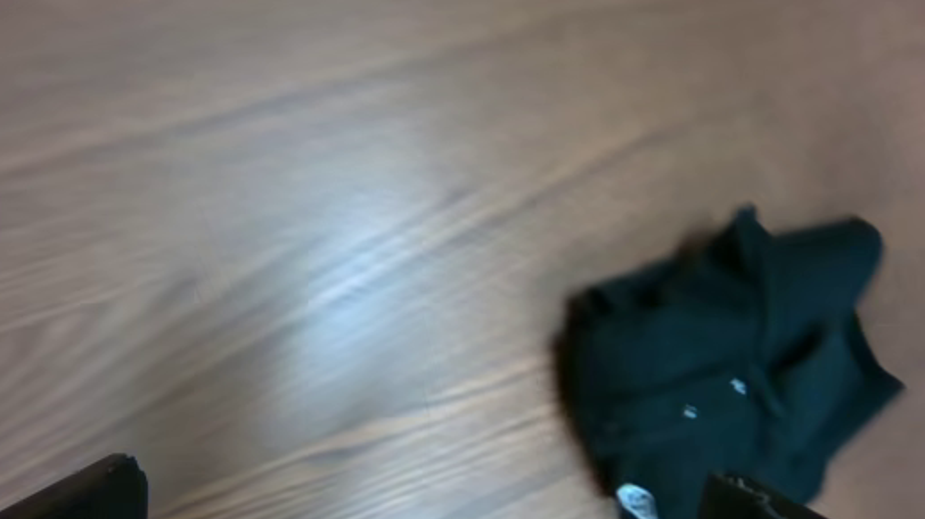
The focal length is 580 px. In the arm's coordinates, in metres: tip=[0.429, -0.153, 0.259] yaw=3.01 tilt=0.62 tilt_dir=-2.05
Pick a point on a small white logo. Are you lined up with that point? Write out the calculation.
Small white logo: pixel (638, 503)
Spot straight below the gripper: (319, 388)
Offset right in the picture: about 0.192 m
Offset up in the picture: about -0.068 m
Picture right, in the arm's axes = (cos(yaw), sin(yaw)) = (cos(3.01), sin(3.01)) = (-0.991, 0.131)
Picture up, in the arm's axes = (-sin(yaw), cos(yaw)) = (-0.131, -0.991)
Move = offset right * picture right + offset up * picture up = 0.192 * (-0.991, 0.131) + (-0.068) * (-0.131, -0.991) = (-0.181, 0.093) m
Goal = tip + move = (0.429, -0.153) + (-0.181, 0.093) = (0.248, -0.060) m
Distance to move = sqrt((-0.181)^2 + 0.093^2) = 0.203 m
Lined up (within 0.02 m)? 0.203 >= 0.02, so no
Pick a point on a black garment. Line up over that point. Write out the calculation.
Black garment: pixel (726, 378)
Spot straight below the gripper: (319, 388)
Offset right in the picture: about 0.236 m
Offset up in the picture: about 0.008 m
Picture right, in the arm's axes = (cos(yaw), sin(yaw)) = (cos(3.01), sin(3.01)) = (-0.991, 0.131)
Picture up, in the arm's axes = (-sin(yaw), cos(yaw)) = (-0.131, -0.991)
Move = offset right * picture right + offset up * picture up = 0.236 * (-0.991, 0.131) + 0.008 * (-0.131, -0.991) = (-0.235, 0.023) m
Goal = tip + move = (0.429, -0.153) + (-0.235, 0.023) = (0.194, -0.130) m
Distance to move = sqrt((-0.235)^2 + 0.023^2) = 0.236 m
Lined up before moving (within 0.02 m)? 0.236 >= 0.02, so no
